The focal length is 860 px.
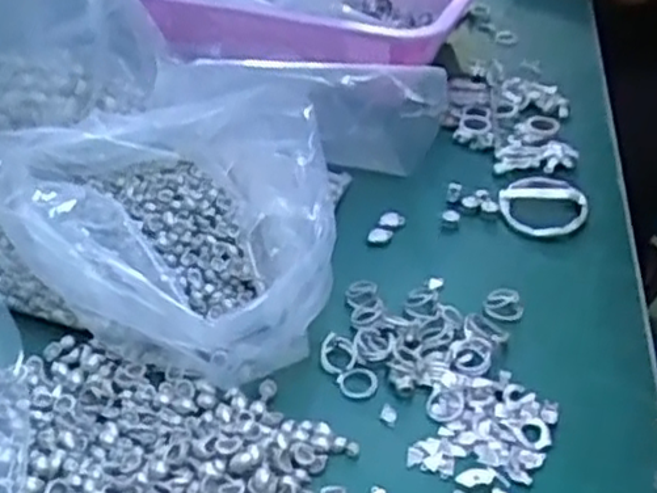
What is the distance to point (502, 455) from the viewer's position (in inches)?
17.20

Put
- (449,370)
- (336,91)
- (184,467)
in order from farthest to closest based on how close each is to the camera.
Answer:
(336,91)
(449,370)
(184,467)

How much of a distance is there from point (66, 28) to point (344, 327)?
278mm

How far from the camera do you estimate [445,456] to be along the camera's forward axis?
43.8 centimetres

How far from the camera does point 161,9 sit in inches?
27.04

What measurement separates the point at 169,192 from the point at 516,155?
25.0cm

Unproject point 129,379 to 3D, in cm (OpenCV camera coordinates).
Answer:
(-11.0, 7.3, 47.3)

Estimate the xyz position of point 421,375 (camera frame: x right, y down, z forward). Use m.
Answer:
(0.051, 0.071, 0.476)

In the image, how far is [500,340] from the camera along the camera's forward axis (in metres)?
0.49

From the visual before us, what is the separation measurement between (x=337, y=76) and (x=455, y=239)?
130 mm

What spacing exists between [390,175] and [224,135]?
12.9 centimetres

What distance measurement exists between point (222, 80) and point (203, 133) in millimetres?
36

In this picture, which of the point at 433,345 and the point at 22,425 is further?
the point at 433,345

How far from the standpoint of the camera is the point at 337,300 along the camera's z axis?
526 mm

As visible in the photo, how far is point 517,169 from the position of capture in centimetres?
61.2

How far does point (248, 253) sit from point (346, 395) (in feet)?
0.33

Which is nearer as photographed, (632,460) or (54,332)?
(632,460)

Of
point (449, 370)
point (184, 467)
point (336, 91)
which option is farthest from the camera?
point (336, 91)

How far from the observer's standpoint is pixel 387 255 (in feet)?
1.83

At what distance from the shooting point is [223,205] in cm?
52.0

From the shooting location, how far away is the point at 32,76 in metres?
0.63

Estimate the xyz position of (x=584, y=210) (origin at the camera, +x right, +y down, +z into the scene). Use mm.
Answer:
(168, -24, 570)

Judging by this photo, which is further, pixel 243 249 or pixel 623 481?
pixel 243 249
